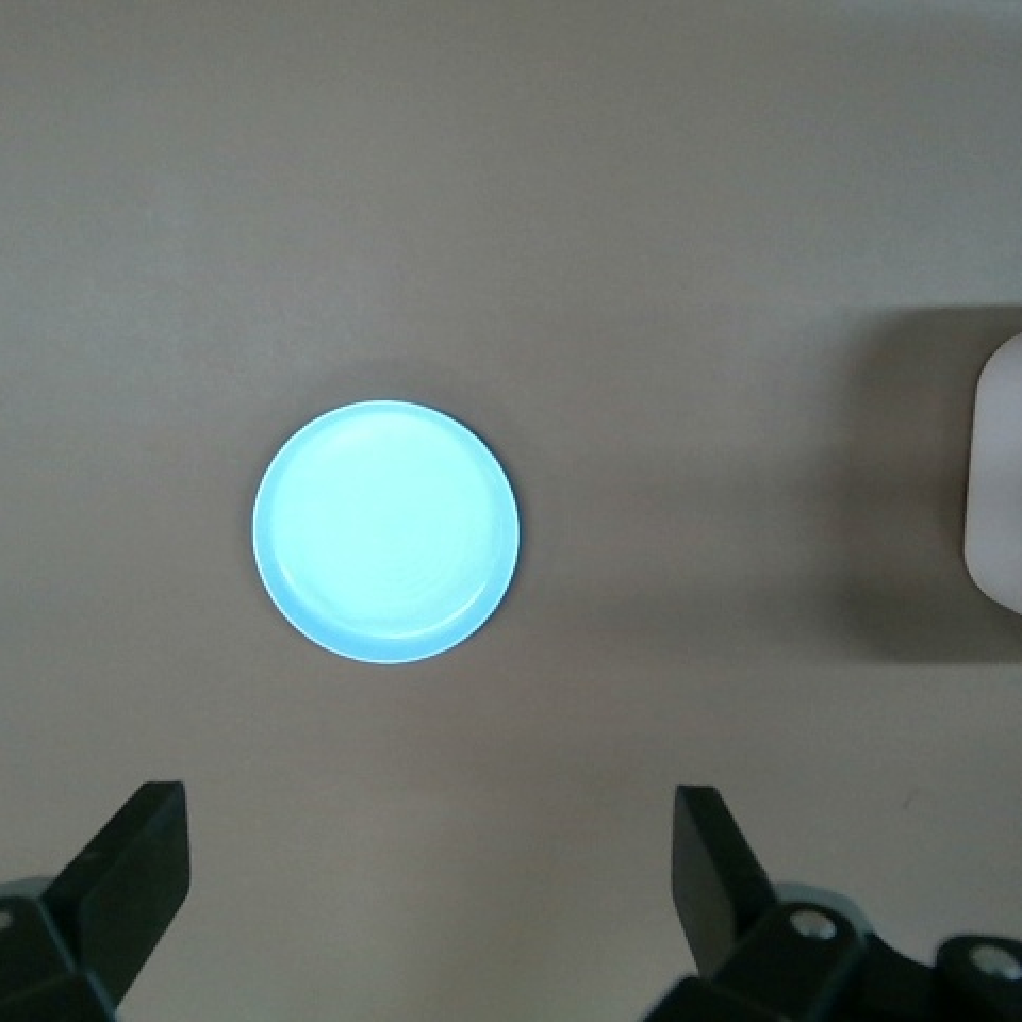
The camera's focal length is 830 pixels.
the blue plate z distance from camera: 58.8 centimeters
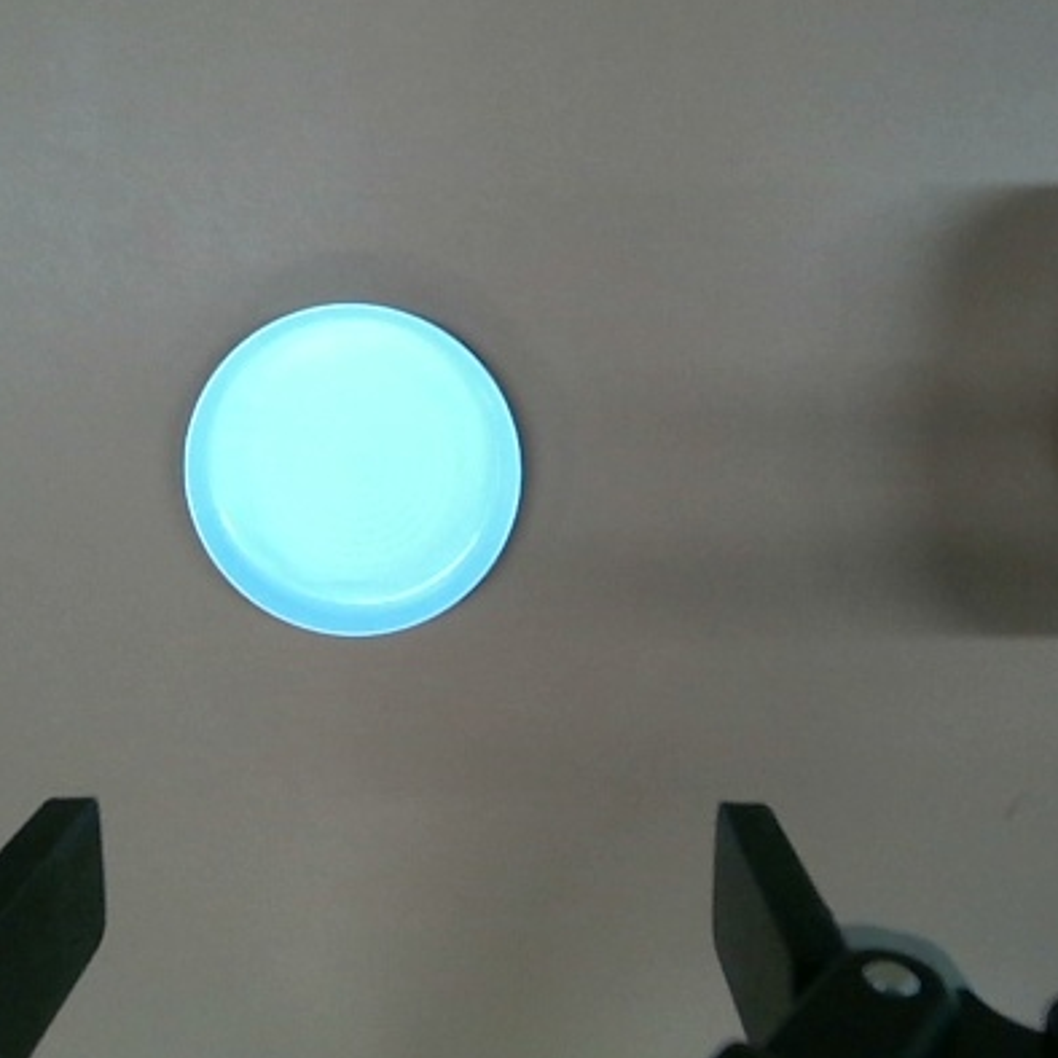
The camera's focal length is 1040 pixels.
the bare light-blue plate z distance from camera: 58.6 centimeters
